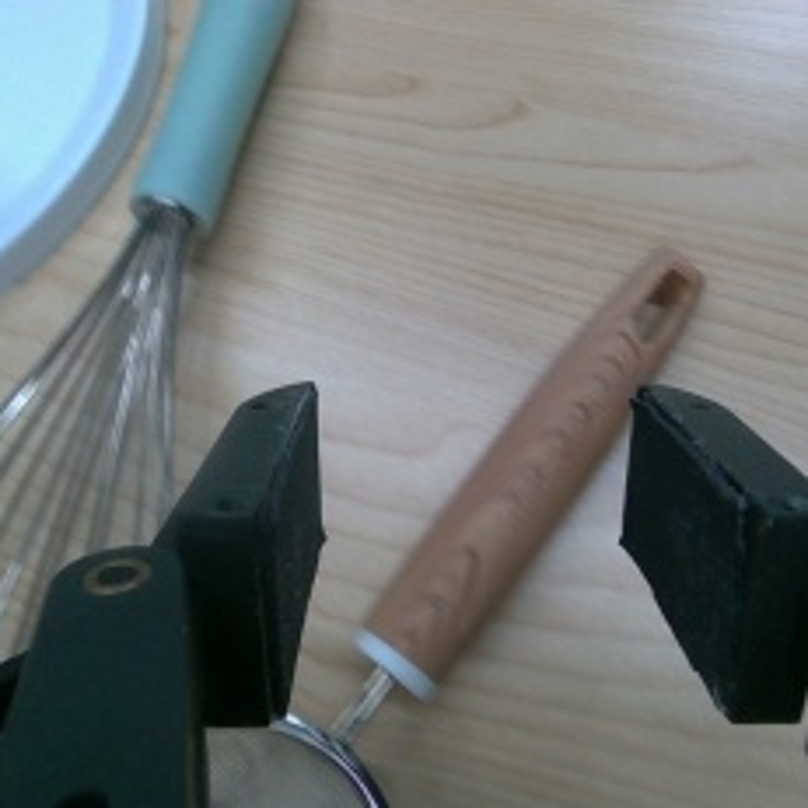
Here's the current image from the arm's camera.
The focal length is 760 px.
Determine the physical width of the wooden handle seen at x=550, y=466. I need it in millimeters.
23 mm

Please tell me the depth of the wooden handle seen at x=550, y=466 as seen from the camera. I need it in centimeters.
17.1 cm

